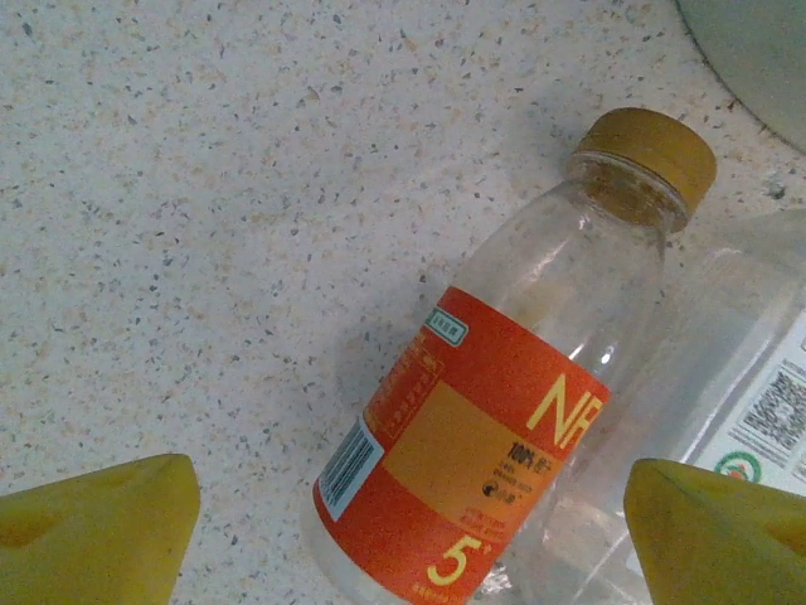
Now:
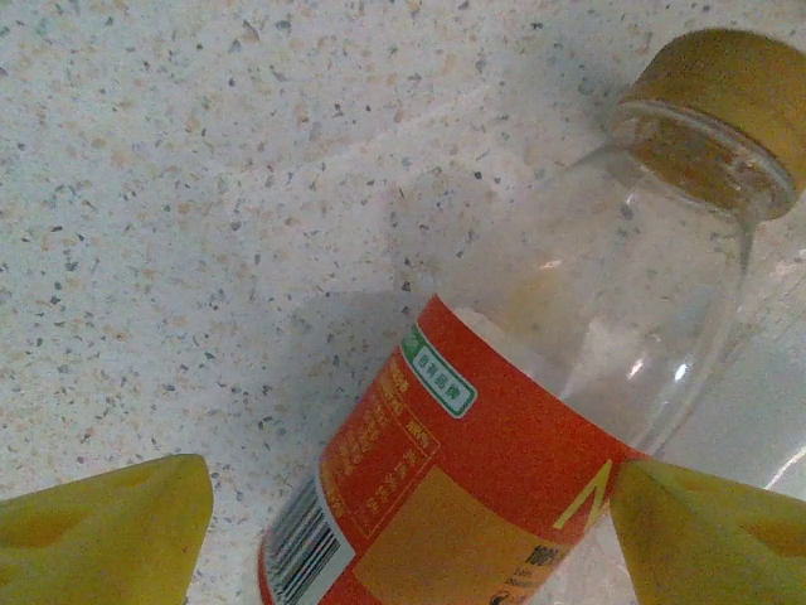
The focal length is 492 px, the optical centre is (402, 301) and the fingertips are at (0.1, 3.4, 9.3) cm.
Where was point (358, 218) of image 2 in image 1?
[386, 227]
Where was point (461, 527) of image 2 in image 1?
[459, 422]
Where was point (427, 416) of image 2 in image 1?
[436, 350]
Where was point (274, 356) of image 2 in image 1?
[318, 333]
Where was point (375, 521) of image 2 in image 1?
[399, 426]
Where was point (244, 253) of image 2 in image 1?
[300, 253]
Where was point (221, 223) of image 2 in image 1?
[283, 230]
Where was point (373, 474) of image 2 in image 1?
[399, 396]
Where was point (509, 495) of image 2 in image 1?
[493, 399]
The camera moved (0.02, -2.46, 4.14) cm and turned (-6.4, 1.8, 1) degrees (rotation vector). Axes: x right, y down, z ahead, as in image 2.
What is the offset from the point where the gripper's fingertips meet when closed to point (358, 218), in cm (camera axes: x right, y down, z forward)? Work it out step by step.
In image 1: (386, 227)
Lens distortion: small
With the camera's turn undone = (386, 227) rotated by (6.4, -1.8, -1) degrees = (368, 170)
Shift in y = 170 - 218 = -48 px
Pixels from centre = 170 - 301 = -131 px
Depth = (focal length * move down - pixels from centre * move ahead) / shift = (492 * (-2.46) - (-131) * 4.14) / (-48) = (-1210.32 - (-542.34)) / (-48) = -667.98 / (-48) = 13.9 cm
Right of the camera = (x - centre x) * depth / focal length = (358 - 402) * 13.9 / 492 = -1.2 cm
Down from the camera = (y - centre y) * depth / focal length = (218 - 301) * 13.9 / 492 = -2.3 cm
From the fingertips = (right, down, depth) - fingertips = (-1.2, -2.3, 13.9) - (0.1, 3.4, 9.3) = (-1.3, -5.7, 4.6) cm
Would the fingertips close on that exact spot? no
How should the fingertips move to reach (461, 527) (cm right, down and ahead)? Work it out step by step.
In image 1: (459, 422)
Lens distortion: small
With the camera's turn undone = (459, 422) rotated by (6.4, -1.8, -1) degrees = (444, 364)
Shift in y = 364 - 527 = -163 px
Pixels from centre = 364 - 301 = 63 px
Depth = (focal length * move down - pixels from centre * move ahead) / shift = (492 * (-2.46) - 63 * 4.14) / (-163) = (-1210.32 - 260.82) / (-163) = -1471.14 / (-163) = 9.0 cm
Right of the camera = (x - centre x) * depth / focal length = (461 - 402) * 9.0 / 492 = 1.1 cm
Down from the camera = (y - centre y) * depth / focal length = (527 - 301) * 9.0 / 492 = 4.1 cm
From the fingertips = (right, down, depth) - fingertips = (1.1, 4.1, 9.0) - (0.1, 3.4, 9.3) = (1.0, 0.7, -0.3) cm
Would the fingertips close on that exact spot? yes
